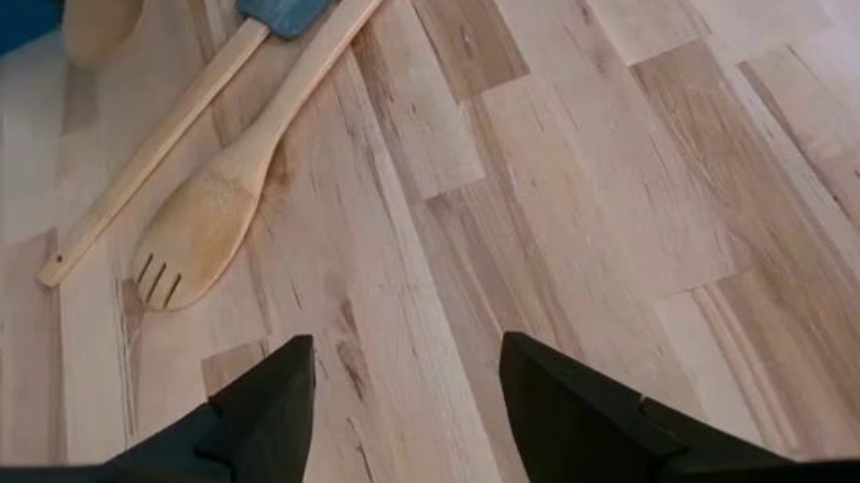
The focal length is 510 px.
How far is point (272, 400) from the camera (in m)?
0.074
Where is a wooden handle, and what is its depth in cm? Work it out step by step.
Pixel: (240, 46)
Edges: (42, 282), (260, 22)
Span in the image = √((260 − 42)² + (282 − 22)²) = 339 px
Actual span ≈ 21.7 cm
Depth = focal length × actual span / span in the image = 510 × 21.7 / 339 = 32.6 cm
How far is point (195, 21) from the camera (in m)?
0.360
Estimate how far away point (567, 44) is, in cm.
27.8
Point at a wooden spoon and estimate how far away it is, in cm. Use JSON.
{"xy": [98, 36], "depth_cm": 30.9}
